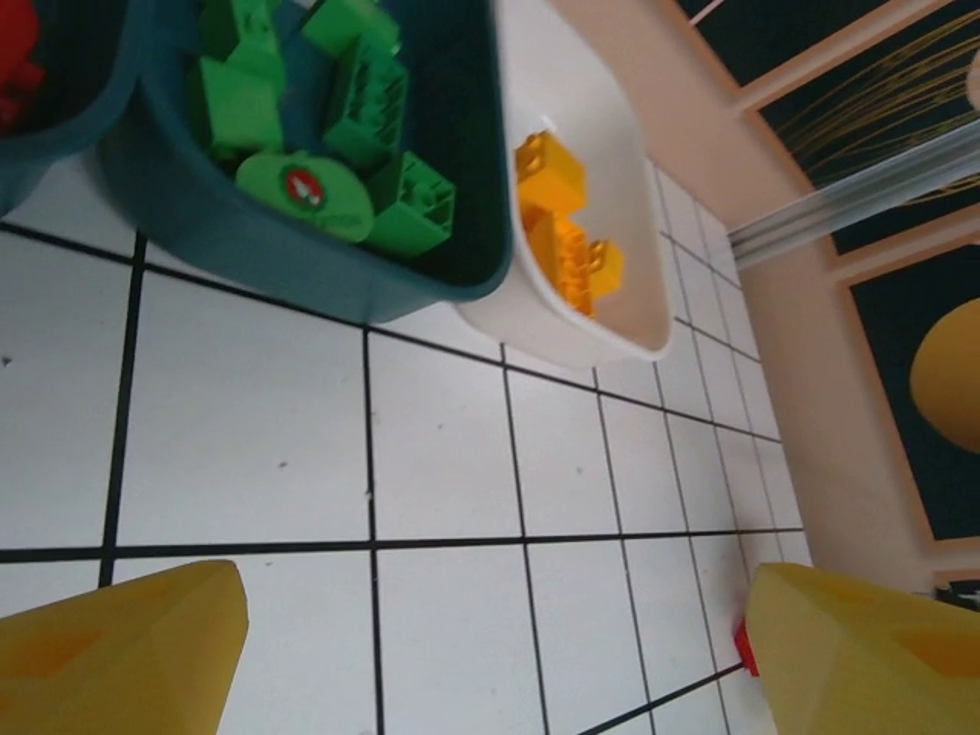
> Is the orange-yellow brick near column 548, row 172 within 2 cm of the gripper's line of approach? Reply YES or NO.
NO
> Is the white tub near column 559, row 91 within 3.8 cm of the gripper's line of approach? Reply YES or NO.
NO
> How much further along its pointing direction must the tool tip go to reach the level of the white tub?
~43.7 cm
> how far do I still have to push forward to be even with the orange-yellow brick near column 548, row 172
~27.6 cm
